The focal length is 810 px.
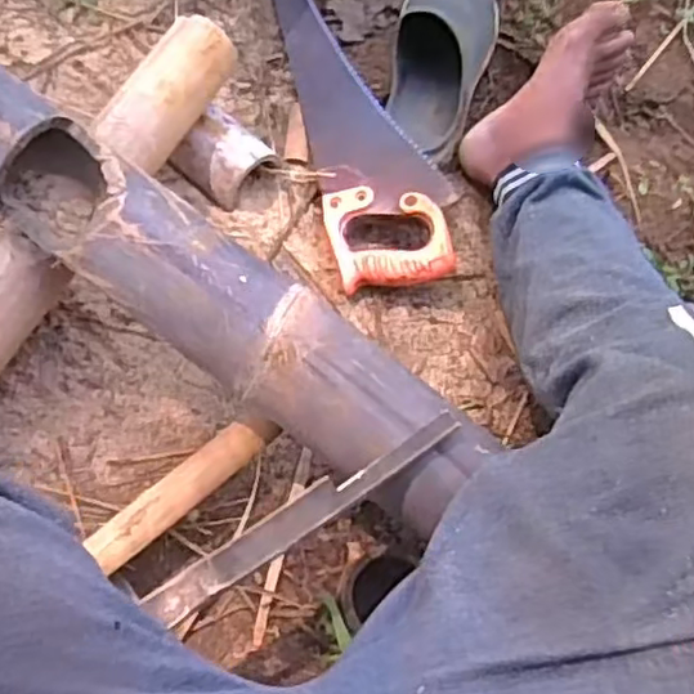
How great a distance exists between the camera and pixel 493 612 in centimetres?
48.2

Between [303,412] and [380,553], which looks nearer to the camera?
[303,412]

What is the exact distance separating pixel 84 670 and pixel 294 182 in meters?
0.604

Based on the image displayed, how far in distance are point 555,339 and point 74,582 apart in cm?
39.7

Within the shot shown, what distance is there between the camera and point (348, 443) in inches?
23.47

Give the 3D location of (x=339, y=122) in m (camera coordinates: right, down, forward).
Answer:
(-0.008, -0.237, 0.856)

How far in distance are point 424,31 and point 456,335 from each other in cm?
32.6

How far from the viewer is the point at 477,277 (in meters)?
0.810

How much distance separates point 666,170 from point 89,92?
632 mm

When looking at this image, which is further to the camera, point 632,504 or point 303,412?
point 303,412

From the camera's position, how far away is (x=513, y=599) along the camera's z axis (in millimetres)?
483

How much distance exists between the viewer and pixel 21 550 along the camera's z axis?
33.4cm

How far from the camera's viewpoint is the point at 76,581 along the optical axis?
0.356m

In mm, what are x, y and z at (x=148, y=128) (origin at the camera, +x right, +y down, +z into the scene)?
(-182, -201, 738)

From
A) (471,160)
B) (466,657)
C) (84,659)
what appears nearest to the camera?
(84,659)

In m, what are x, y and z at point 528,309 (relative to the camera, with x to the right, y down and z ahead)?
(0.146, -0.030, 0.660)

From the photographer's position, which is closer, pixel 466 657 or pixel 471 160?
pixel 466 657

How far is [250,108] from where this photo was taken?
0.890m

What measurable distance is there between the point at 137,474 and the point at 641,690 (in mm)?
447

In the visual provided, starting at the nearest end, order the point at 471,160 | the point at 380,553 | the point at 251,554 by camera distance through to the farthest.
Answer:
the point at 251,554 → the point at 380,553 → the point at 471,160

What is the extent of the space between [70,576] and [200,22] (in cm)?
58.3

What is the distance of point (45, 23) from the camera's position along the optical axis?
927mm

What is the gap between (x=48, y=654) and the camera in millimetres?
314
